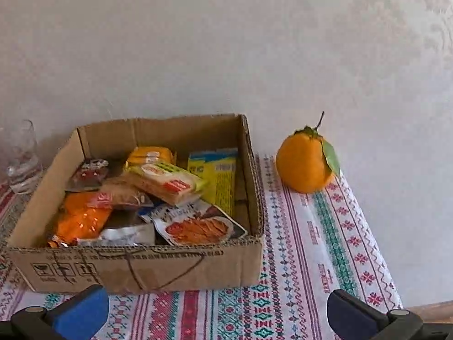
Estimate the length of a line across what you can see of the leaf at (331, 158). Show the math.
Physical size ≈ 4.9 cm
Edges: (325, 140), (337, 176)
Size in pixels = √((337 - 325)² + (176 - 140)²) = 38 px
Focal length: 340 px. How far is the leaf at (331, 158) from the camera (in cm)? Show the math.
Depth = focal length · physical size / size in pixels = 340 · 4.9 / 38 = 43.8 cm
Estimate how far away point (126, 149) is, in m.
0.494
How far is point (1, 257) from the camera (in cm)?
36.6
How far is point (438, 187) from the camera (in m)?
0.576
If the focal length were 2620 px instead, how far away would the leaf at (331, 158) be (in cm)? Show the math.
Depth = focal length · physical size / size in pixels = 2620 · 4.9 / 38 = 337.8 cm
